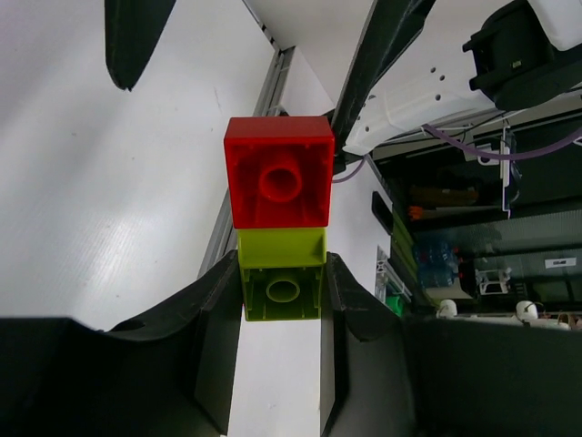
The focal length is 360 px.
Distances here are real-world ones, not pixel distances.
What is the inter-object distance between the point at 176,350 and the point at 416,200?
4.596m

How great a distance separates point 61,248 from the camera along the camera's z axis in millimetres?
313

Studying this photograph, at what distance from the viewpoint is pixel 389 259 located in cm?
103.8

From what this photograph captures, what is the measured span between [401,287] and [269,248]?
97.2 cm

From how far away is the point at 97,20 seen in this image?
0.378 m

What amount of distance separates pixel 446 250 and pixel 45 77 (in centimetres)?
459.6

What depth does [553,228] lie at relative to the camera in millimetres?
3901

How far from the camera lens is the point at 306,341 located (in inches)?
24.14

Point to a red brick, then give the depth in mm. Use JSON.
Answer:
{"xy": [279, 171], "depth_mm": 110}

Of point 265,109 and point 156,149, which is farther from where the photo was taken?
point 265,109

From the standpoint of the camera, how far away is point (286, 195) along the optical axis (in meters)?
0.111

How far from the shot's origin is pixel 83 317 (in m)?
0.319

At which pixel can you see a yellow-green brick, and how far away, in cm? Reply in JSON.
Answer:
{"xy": [282, 273], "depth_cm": 13.4}

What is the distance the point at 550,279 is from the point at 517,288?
1.183 feet

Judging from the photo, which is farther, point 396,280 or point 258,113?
point 396,280

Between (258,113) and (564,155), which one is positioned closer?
(258,113)

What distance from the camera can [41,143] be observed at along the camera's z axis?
1.026 feet

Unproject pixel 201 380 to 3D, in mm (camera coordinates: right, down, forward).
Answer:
(-21, 37, 84)

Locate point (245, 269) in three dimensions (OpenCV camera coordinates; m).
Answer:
(-0.016, 0.017, 0.128)
